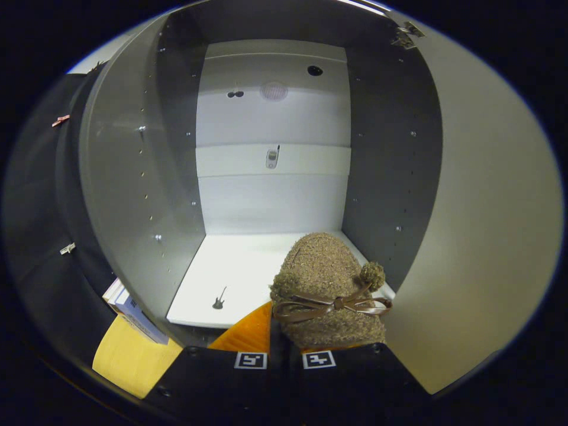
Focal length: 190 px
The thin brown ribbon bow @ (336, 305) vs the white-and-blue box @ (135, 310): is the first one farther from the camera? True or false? False
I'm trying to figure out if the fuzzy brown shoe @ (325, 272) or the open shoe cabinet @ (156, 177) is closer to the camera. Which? fuzzy brown shoe
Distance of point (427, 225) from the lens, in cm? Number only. 19.2
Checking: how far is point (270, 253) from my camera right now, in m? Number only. 0.382
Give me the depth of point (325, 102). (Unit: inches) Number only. 14.3
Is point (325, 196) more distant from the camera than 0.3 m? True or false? True
